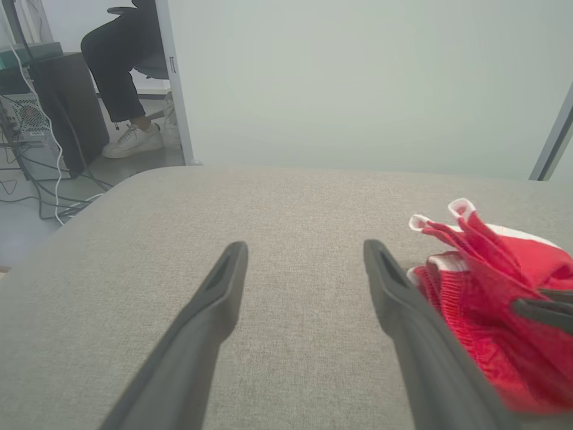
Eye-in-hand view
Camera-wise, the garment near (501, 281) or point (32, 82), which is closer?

The garment near (501, 281).

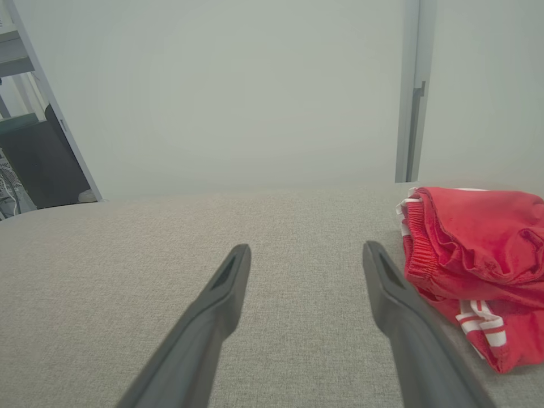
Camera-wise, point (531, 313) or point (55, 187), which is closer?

Point (531, 313).

